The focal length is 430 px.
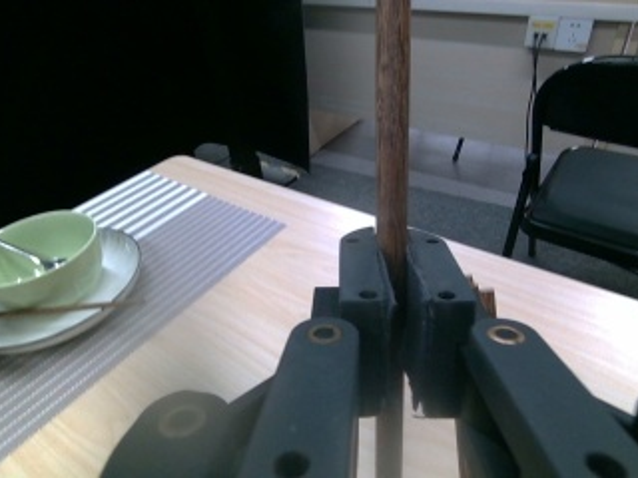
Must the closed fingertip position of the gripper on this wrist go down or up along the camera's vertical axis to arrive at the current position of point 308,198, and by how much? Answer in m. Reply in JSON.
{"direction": "up", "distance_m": 0.063}

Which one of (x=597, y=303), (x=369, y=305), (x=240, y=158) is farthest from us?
(x=240, y=158)

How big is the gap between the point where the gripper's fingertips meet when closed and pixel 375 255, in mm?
18

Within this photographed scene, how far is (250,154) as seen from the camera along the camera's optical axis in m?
1.865

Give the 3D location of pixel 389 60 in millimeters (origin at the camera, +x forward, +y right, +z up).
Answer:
(86, 14, 36)

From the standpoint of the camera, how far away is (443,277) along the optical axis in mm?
82

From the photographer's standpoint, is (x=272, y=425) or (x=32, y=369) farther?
(x=32, y=369)

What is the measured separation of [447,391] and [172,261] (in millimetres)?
487

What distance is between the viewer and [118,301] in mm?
439

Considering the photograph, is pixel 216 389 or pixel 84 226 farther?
pixel 84 226

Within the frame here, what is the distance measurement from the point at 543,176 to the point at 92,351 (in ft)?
4.890

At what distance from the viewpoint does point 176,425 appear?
0.185 ft

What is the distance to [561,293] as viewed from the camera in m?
0.414

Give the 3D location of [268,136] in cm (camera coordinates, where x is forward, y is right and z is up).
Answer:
(175.0, -20.0, 41.1)

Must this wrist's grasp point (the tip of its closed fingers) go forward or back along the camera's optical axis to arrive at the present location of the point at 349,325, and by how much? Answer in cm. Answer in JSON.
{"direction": "back", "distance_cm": 3.8}

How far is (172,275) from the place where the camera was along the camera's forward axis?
0.505 m

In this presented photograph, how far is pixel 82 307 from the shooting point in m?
0.433

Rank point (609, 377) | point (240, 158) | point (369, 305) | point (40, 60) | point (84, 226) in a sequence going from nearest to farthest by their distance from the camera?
point (369, 305) < point (609, 377) < point (84, 226) < point (40, 60) < point (240, 158)

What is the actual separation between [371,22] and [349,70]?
0.216 meters

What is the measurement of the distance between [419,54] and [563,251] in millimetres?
841

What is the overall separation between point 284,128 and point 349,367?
1672mm

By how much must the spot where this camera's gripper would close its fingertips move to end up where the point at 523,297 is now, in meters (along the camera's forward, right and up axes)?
(0.304, 0.186, -0.052)

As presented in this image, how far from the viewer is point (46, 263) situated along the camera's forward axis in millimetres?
482

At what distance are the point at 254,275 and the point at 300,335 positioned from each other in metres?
0.423

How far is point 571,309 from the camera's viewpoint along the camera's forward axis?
39.7 cm

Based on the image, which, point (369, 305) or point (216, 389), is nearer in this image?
point (369, 305)

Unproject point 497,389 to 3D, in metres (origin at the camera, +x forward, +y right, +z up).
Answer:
(0.060, 0.025, -0.021)
